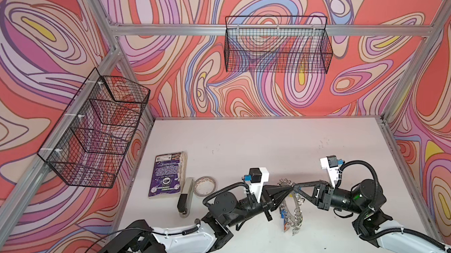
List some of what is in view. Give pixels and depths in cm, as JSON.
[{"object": "black stapler", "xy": [183, 204], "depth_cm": 86.5}, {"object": "purple book", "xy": [167, 179], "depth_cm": 97.5}]
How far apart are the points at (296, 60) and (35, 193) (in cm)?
95.5
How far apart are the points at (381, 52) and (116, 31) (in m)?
1.047
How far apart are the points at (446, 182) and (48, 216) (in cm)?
125.7
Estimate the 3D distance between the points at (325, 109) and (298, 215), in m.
0.713
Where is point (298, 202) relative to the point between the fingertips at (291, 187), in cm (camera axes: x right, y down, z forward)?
1.7, 3.9, -1.7
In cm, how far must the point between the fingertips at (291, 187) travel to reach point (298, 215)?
7.9
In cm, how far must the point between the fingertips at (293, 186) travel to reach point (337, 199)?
12.3
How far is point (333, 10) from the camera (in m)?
0.911
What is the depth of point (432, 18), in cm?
91.7
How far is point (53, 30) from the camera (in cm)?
68.0
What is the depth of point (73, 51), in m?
0.754
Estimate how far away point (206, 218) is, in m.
0.650
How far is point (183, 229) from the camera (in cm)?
54.7
